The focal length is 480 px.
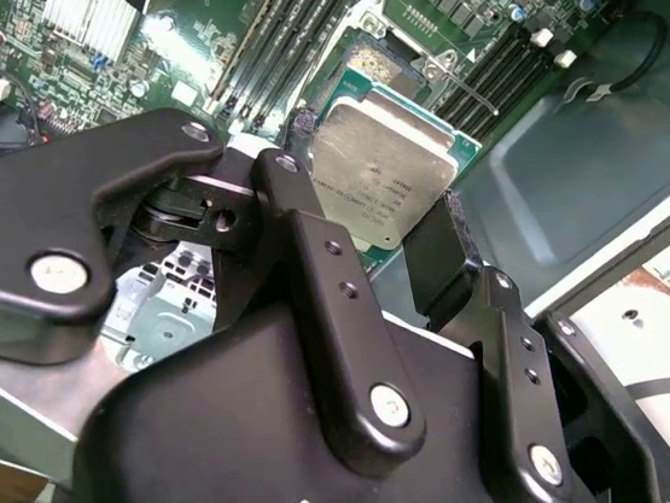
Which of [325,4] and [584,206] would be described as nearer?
[584,206]

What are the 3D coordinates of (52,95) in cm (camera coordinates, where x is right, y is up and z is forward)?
(-18.3, 10.1, 31.2)

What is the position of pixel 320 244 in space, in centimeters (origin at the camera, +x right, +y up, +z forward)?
(-0.3, 0.1, 8.8)

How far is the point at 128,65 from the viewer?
29.9 cm

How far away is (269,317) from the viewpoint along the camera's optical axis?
0.261 feet

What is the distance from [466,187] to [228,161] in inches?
9.68

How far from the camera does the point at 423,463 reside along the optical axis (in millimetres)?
70

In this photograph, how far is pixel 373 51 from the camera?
0.940ft

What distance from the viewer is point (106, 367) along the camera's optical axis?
2.65 inches

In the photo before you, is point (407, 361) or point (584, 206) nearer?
point (407, 361)

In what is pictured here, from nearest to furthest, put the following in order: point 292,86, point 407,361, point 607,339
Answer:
1. point 407,361
2. point 292,86
3. point 607,339

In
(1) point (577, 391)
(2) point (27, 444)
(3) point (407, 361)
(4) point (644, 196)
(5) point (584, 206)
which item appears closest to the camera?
(2) point (27, 444)

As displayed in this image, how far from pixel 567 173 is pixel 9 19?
13.04 inches

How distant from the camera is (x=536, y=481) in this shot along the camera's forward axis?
6.8cm

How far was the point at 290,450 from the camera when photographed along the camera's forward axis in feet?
0.20

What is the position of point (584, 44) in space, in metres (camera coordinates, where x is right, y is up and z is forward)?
(0.149, 0.124, 0.283)

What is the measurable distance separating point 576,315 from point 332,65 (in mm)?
290

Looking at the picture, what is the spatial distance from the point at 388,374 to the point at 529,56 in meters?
0.28

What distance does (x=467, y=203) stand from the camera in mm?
319

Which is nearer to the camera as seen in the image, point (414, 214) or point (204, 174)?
point (204, 174)

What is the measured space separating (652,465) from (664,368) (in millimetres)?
334

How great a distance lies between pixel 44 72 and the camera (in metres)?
0.30

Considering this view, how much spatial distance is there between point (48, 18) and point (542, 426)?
327 millimetres
